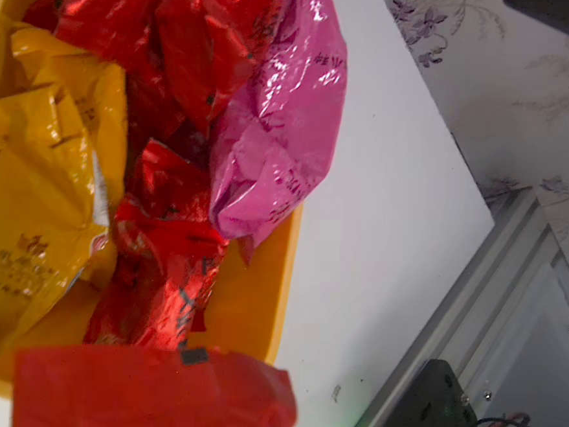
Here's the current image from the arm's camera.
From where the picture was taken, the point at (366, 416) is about 34.1 centimetres away.
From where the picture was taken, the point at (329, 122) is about 23.1 centimetres away.
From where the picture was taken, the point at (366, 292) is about 36.3 centimetres away.
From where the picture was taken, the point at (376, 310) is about 36.7 centimetres away.
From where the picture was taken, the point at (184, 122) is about 21.9 centimetres away.
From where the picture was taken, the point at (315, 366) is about 31.8 centimetres away.
